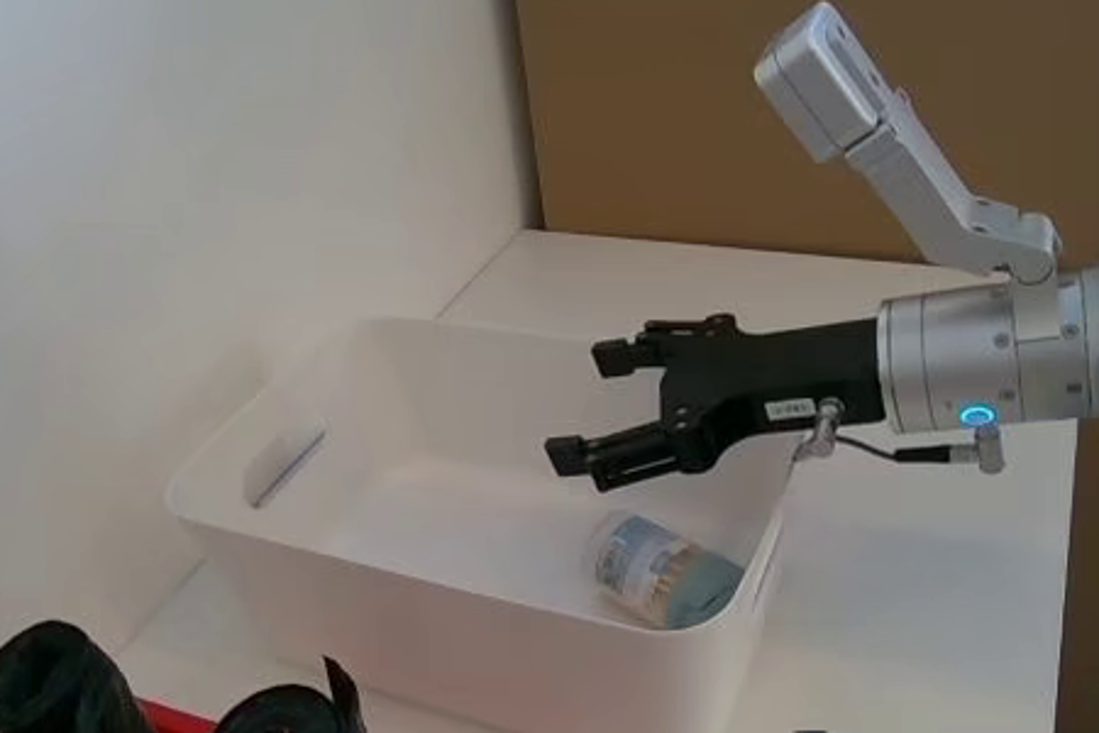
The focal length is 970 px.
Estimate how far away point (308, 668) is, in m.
0.535
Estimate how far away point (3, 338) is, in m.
0.472
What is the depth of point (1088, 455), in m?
0.855
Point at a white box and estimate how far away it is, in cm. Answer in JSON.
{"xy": [394, 531], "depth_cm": 62.4}
